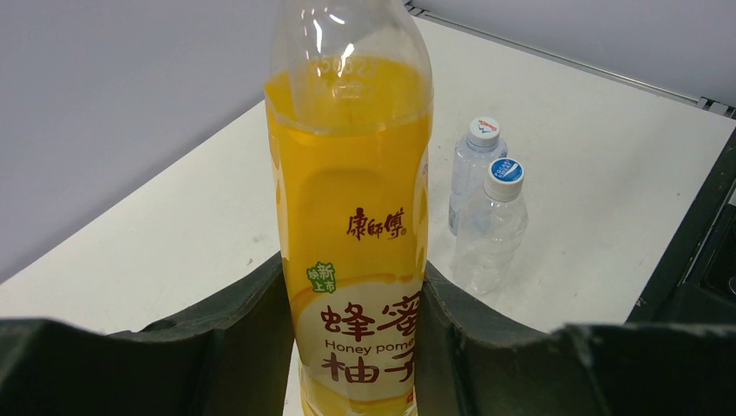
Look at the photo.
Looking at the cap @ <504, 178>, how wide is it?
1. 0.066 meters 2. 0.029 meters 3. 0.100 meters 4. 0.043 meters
2.
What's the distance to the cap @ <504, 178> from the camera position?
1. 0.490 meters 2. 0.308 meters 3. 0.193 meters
2.
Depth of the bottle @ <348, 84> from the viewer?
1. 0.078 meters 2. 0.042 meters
1.
